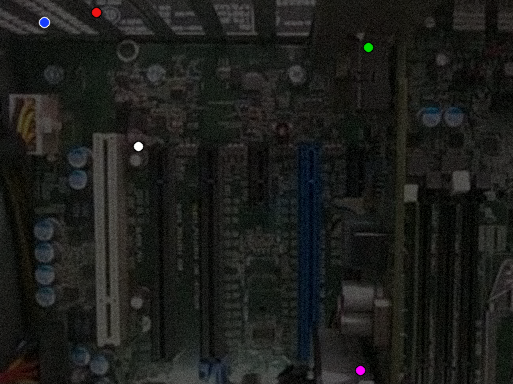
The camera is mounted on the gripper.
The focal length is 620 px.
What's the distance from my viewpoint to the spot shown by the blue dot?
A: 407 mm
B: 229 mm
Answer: B: 229 mm
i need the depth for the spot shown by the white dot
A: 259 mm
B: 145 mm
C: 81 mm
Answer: A: 259 mm
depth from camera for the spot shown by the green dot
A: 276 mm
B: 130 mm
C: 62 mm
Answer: B: 130 mm
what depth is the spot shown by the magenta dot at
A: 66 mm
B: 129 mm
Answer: B: 129 mm
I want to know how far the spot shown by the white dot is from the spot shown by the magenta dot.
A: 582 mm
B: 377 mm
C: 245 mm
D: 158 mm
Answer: D: 158 mm
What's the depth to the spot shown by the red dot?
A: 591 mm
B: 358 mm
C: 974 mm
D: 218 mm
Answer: D: 218 mm
